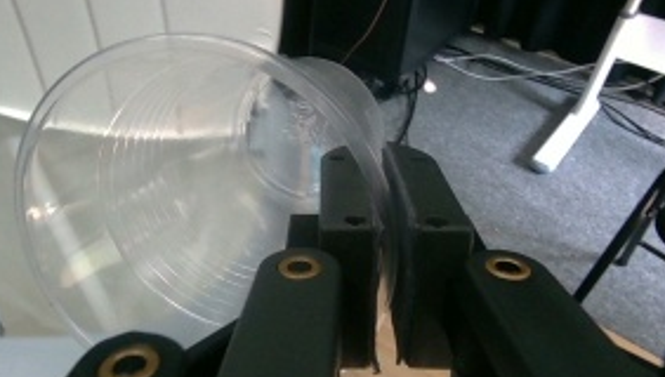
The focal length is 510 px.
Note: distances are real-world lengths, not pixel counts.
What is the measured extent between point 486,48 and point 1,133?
2.070 metres

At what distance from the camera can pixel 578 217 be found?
4.672 ft

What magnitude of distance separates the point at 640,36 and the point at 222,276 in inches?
68.50

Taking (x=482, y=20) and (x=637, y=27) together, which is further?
(x=482, y=20)

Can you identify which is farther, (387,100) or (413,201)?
(387,100)

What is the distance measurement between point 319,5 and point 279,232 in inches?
60.87

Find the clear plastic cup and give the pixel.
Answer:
[178, 189]

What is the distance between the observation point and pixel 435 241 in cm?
7.8

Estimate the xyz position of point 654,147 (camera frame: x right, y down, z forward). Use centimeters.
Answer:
(105.8, -13.7, 169.2)

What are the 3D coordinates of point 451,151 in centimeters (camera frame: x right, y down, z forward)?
(37.0, -11.5, 159.9)

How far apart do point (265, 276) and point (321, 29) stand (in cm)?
167.8

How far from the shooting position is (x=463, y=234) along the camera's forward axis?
0.255 feet

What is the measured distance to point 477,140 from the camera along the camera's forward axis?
165.4cm

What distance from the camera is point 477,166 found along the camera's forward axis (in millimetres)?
1556

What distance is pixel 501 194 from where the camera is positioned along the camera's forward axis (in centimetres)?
147.7

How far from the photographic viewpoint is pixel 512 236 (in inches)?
53.53

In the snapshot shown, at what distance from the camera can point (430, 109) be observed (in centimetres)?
176.3

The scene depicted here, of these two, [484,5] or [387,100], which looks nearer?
[387,100]
